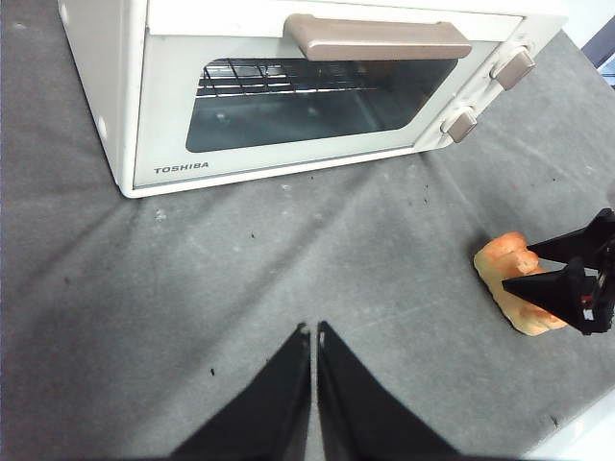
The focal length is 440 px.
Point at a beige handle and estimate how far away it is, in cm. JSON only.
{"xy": [323, 38], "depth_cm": 23.9}
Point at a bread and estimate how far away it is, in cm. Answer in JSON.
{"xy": [504, 258], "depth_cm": 44.0}
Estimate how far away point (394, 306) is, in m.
0.407
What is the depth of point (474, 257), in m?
0.469
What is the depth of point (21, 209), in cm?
32.3
